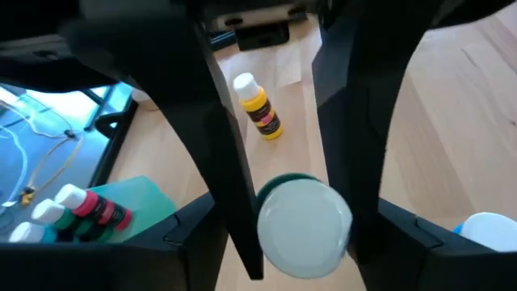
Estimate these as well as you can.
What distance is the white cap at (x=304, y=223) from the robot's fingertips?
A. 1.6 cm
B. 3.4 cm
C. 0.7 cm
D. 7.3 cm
B

